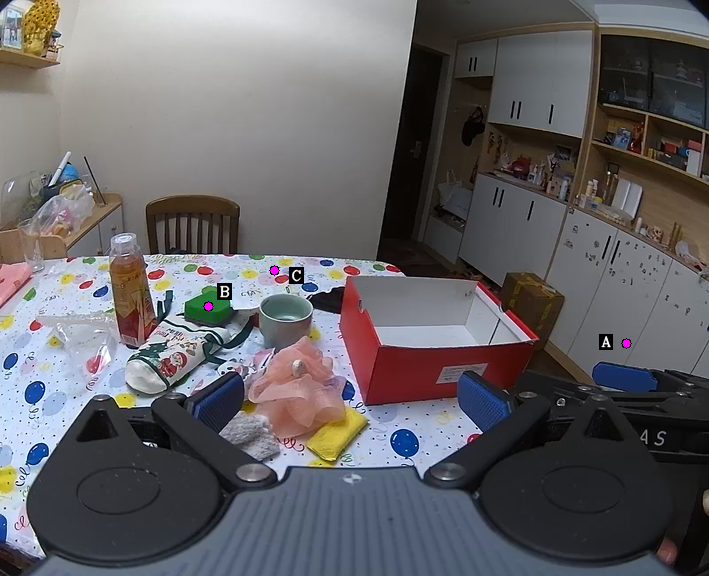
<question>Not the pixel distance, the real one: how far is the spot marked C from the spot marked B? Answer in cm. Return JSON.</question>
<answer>{"estimate_cm": 28}</answer>
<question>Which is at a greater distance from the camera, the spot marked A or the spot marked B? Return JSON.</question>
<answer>{"estimate": "spot marked A"}</answer>
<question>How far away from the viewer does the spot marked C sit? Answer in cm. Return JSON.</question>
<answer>{"estimate_cm": 78}</answer>
